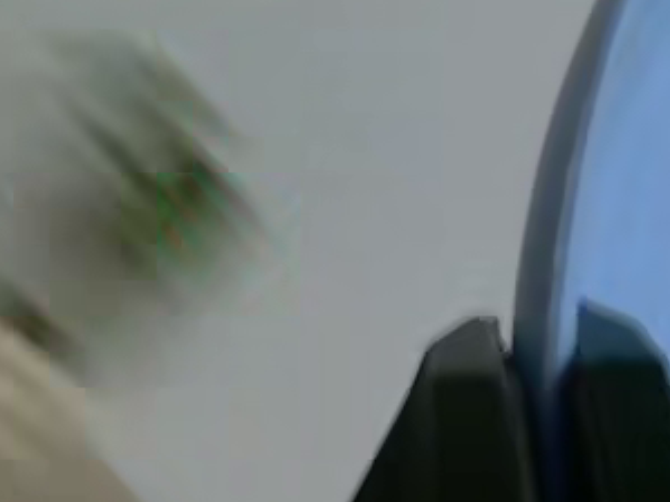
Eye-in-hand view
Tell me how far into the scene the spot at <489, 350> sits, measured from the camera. ~79 mm.
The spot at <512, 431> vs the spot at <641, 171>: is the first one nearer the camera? Yes.
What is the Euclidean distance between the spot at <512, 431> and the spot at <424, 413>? ~7 mm.
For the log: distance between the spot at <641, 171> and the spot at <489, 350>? ~51 mm.
